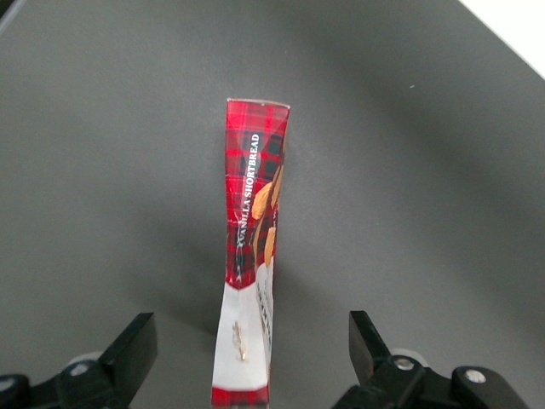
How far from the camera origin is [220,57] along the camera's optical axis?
0.308 metres

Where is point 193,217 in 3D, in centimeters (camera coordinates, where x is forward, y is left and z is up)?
(32.0, 7.9, -0.8)

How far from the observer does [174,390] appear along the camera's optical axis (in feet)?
1.093

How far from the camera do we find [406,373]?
98 mm

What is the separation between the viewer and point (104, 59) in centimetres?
30.2

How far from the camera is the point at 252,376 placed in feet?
0.754

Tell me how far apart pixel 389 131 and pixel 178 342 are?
29.6cm

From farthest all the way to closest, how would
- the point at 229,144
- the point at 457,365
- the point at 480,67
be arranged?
the point at 457,365
the point at 480,67
the point at 229,144

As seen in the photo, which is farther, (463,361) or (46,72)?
(463,361)

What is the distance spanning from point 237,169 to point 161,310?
0.637ft

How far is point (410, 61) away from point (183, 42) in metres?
0.217

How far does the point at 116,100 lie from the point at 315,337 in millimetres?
302

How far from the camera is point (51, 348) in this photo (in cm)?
32.2

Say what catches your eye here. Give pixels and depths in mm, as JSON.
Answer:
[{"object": "red cookie box", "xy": [249, 247], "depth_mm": 214}]

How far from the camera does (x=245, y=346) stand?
22.9cm

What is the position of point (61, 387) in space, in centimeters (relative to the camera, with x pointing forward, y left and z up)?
(9.6, 6.2, -5.2)

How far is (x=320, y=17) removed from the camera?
12.21 inches

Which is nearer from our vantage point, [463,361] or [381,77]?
[381,77]
